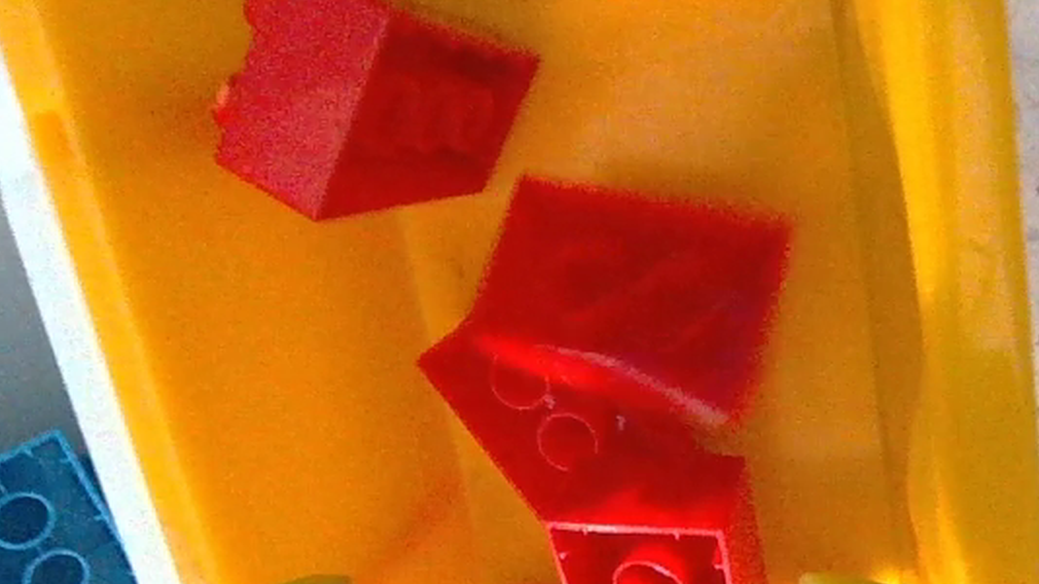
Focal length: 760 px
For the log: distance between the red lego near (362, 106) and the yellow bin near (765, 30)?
0.079 m.
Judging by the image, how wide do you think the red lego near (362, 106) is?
0.033 m.
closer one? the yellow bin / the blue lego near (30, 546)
The yellow bin.
